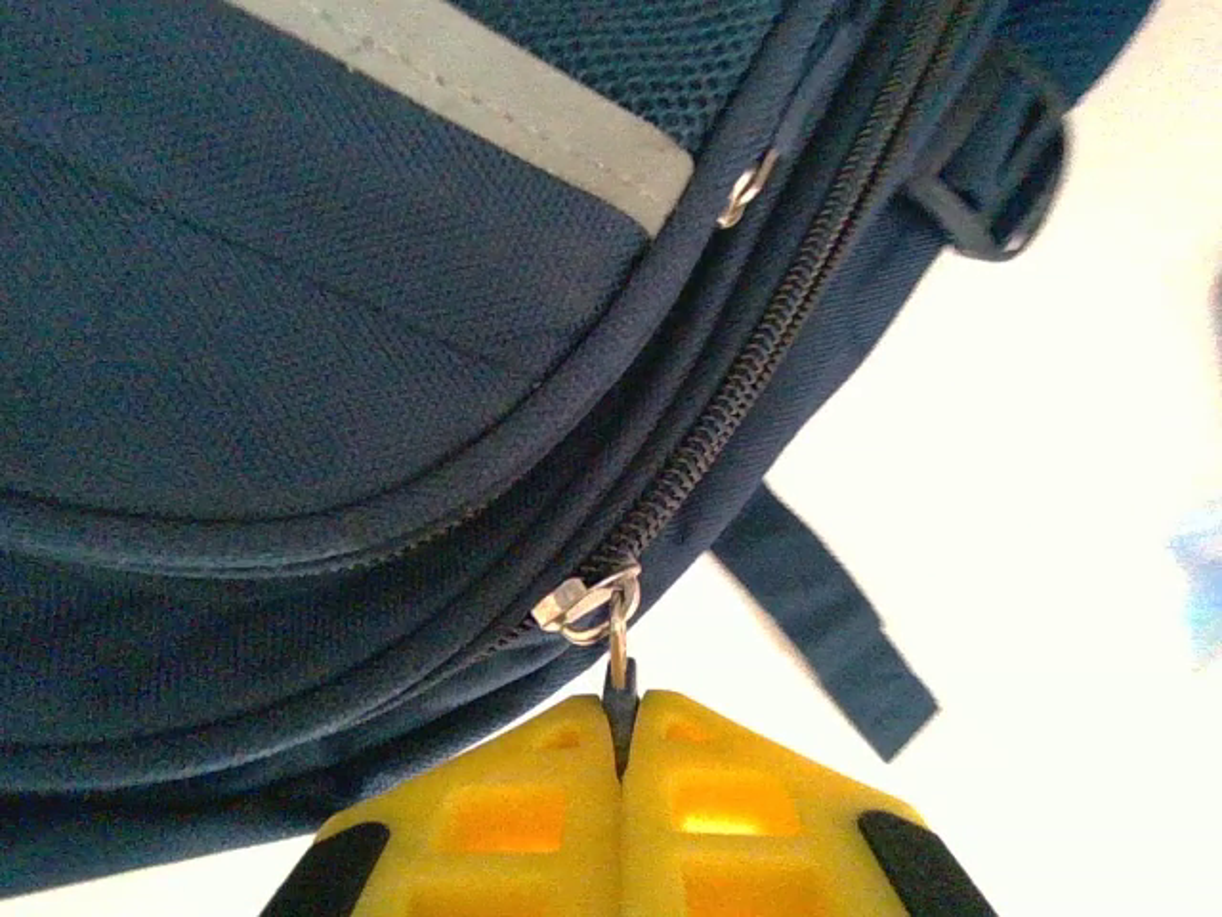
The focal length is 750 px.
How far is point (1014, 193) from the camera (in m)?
0.149
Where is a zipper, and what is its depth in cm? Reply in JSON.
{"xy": [923, 65], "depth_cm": 10.9}
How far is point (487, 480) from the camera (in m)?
0.095
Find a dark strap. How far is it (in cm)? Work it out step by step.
Pixel: (774, 554)
Edge pixels: (797, 646), (860, 594)
Size in the image = sqrt((860 - 797)^2 + (646 - 594)^2) = 82 px
Physical size: about 2.3 cm
Distance from the camera = focal length * physical size / size in the image = 750 * 2.3 / 82 = 21.0 cm
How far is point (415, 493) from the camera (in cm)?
9.3
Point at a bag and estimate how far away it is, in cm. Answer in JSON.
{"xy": [426, 314], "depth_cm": 9.0}
